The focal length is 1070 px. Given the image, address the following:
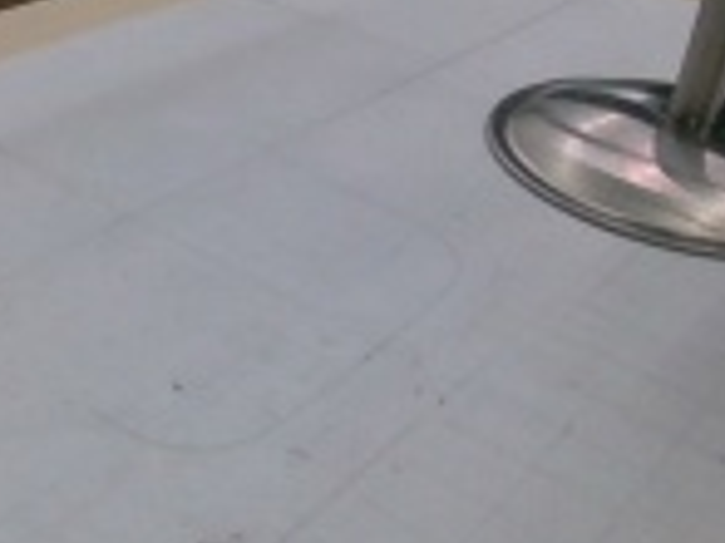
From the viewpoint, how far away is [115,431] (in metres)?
0.267

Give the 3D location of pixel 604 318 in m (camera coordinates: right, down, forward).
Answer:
(0.074, 0.015, 0.347)

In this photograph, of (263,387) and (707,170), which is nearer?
(263,387)

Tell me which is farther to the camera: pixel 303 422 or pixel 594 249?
pixel 594 249

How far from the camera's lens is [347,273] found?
34.6cm

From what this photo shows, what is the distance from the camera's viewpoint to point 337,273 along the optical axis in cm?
34.5

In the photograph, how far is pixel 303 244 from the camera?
14.11 inches

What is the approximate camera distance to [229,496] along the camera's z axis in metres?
0.253

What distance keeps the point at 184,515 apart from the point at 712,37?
0.918ft

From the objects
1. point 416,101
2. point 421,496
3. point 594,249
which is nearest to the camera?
point 421,496

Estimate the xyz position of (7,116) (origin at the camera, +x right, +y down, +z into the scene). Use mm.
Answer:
(-141, -62, 414)

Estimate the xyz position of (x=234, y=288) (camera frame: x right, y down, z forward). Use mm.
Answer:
(-40, 5, 331)

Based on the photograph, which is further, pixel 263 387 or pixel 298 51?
pixel 298 51

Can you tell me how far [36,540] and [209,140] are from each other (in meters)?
0.216

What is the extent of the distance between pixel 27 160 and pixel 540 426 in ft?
0.687

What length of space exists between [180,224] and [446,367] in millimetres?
107

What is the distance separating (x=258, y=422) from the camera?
0.914 ft

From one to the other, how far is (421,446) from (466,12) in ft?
1.175

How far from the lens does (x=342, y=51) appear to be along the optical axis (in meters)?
0.517

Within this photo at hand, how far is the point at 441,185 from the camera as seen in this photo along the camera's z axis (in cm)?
40.9

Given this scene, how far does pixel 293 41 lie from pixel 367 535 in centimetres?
32.0

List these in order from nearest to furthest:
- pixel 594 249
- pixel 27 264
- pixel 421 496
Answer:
1. pixel 421 496
2. pixel 27 264
3. pixel 594 249

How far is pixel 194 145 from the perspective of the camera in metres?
0.412
